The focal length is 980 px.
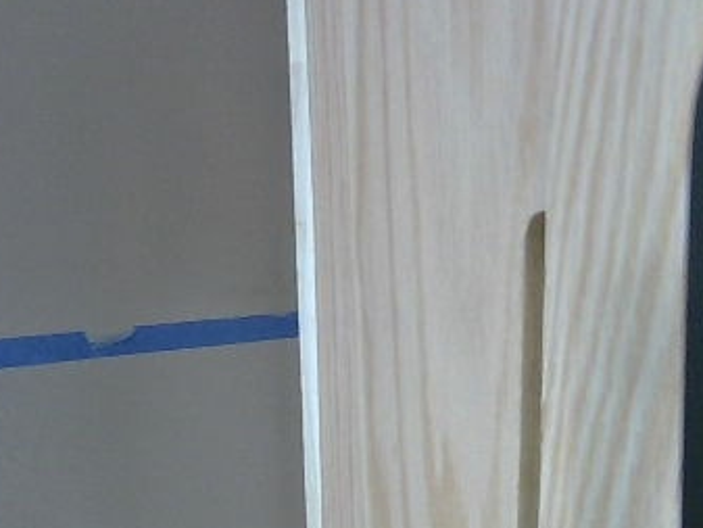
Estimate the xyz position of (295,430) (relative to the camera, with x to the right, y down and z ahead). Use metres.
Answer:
(-0.021, 0.063, 0.365)

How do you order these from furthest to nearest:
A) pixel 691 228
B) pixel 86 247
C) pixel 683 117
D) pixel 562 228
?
pixel 86 247 → pixel 562 228 → pixel 683 117 → pixel 691 228

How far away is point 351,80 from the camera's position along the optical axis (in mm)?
302

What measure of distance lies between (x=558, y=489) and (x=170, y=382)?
167mm

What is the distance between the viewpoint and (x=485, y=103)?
23.4 cm

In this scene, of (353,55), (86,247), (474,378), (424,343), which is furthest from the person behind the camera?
(86,247)

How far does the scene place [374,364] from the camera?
0.992 feet

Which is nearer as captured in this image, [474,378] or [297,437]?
[474,378]

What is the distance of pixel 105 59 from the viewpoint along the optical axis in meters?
0.319

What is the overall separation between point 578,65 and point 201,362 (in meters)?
0.190

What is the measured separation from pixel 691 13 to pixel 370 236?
140mm

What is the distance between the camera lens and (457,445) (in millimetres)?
256

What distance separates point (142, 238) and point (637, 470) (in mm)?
195

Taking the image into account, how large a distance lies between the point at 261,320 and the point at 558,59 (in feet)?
0.576

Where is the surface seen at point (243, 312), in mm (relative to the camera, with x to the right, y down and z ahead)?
(-39, 17, 350)

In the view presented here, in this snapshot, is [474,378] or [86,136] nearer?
[474,378]

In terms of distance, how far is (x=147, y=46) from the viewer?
0.324m

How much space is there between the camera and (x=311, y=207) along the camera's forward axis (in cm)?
33.8

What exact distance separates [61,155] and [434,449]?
0.153 m

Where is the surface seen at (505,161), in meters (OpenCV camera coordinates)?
(0.035, -0.023, 0.227)

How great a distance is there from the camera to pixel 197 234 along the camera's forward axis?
1.112 ft

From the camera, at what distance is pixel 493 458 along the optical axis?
23.9cm

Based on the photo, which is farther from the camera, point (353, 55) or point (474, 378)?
point (353, 55)
